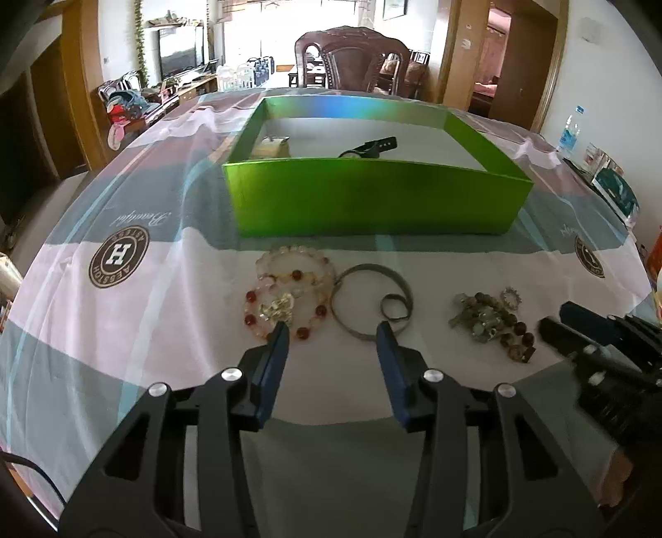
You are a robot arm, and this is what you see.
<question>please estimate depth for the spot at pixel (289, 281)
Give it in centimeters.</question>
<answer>18.2 centimeters</answer>
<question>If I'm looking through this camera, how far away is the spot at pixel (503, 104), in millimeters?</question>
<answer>2171 millimeters</answer>
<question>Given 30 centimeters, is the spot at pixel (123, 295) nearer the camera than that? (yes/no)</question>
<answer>yes</answer>
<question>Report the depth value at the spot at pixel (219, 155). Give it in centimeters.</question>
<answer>31.4 centimeters</answer>
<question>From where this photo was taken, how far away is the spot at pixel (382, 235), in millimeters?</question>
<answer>222 millimeters</answer>
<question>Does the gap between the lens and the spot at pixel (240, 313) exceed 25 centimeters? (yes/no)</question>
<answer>no</answer>
